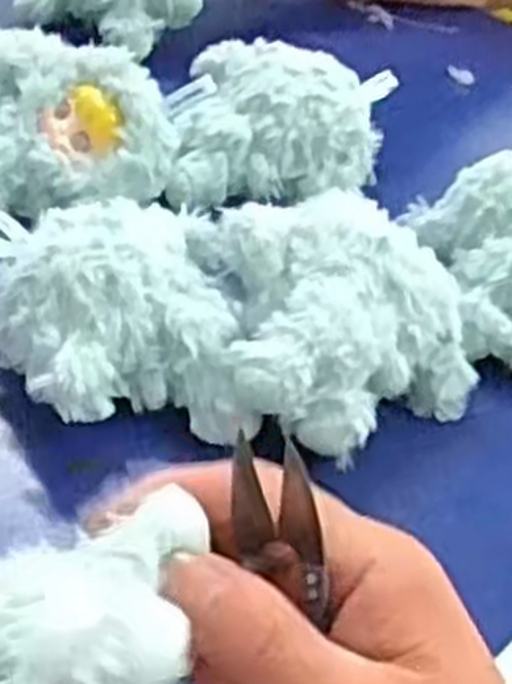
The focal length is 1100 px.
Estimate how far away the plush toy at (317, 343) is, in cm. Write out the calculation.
Endpoints: (271, 204), (347, 463)
Actual size ≈ 12.1 cm
Size in the image = √((347 − 271)² + (463 − 204)²) = 270 px
Distance from the camera = focal length × actual size ÷ size in the image = 1100 × 12.1 ÷ 270 = 49.3 cm
